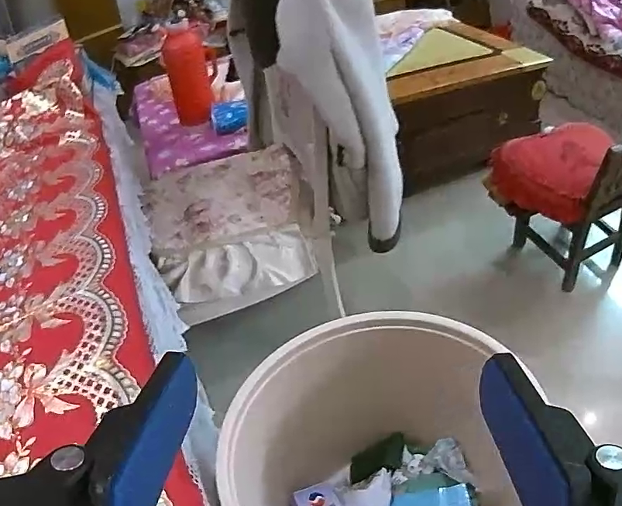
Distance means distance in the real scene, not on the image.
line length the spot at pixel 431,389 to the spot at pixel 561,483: 40.8 centimeters.
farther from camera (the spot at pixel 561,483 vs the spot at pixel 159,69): The spot at pixel 159,69.
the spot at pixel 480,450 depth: 44.5 centimeters.
